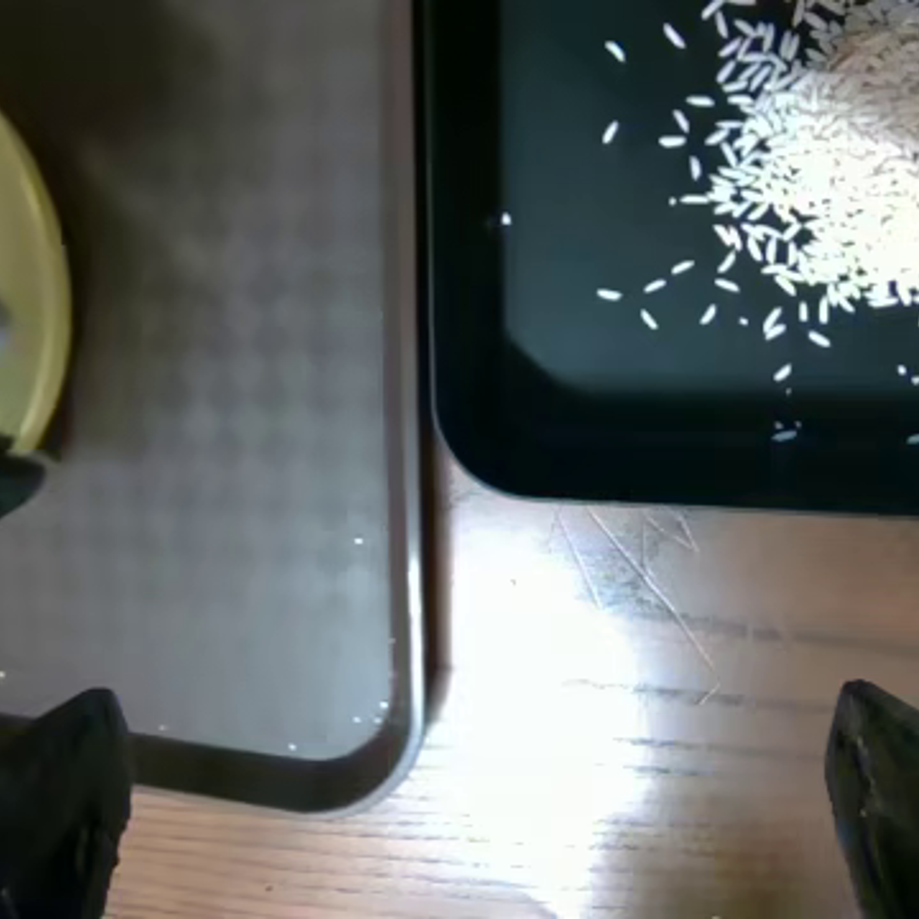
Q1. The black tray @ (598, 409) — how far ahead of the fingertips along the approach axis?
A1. about 15.3 cm

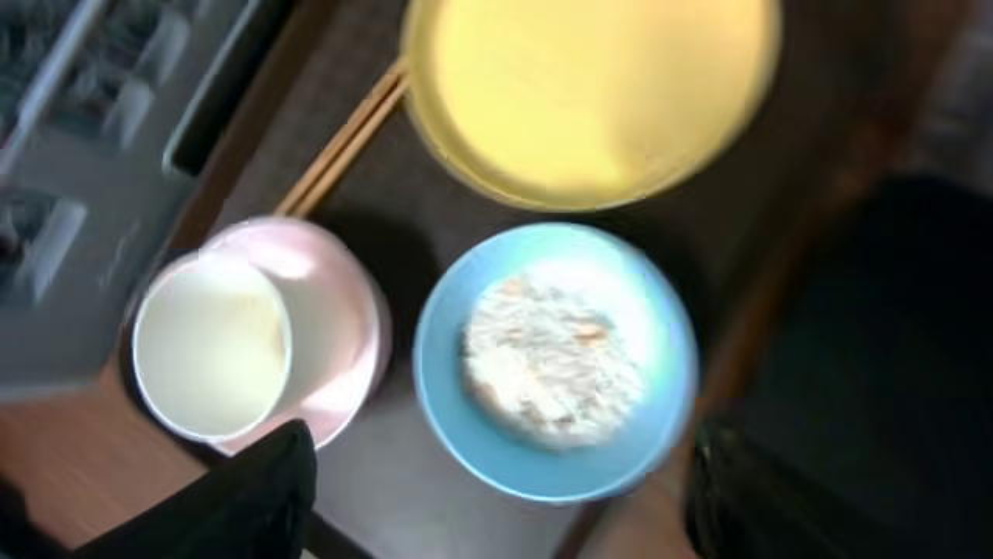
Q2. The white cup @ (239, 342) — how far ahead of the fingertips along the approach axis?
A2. about 13.7 cm

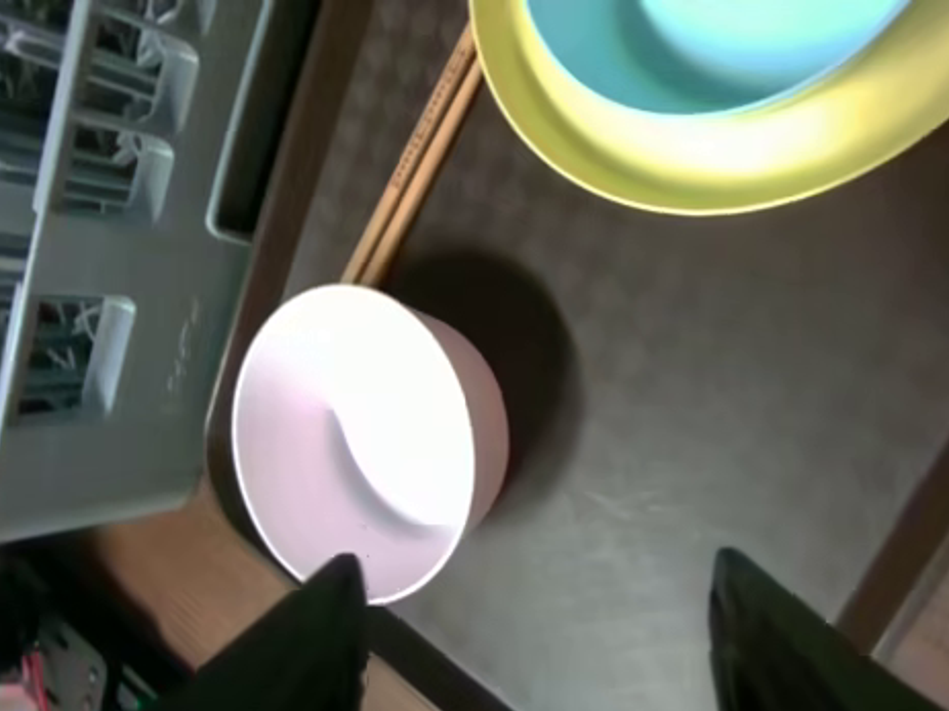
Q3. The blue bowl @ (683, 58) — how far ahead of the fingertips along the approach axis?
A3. about 17.6 cm

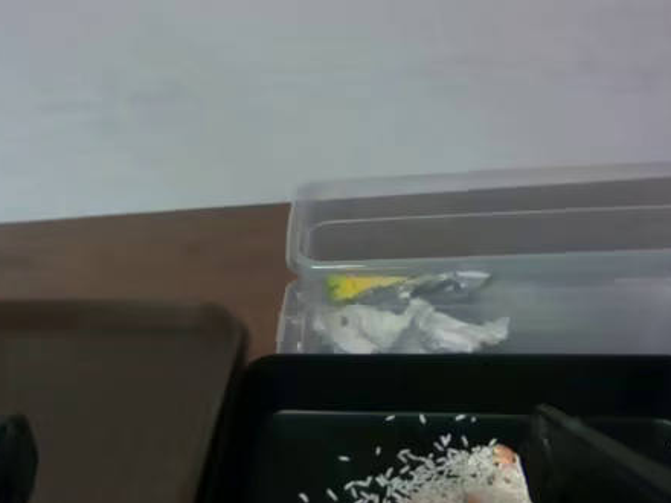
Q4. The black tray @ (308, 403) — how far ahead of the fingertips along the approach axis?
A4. about 18.1 cm

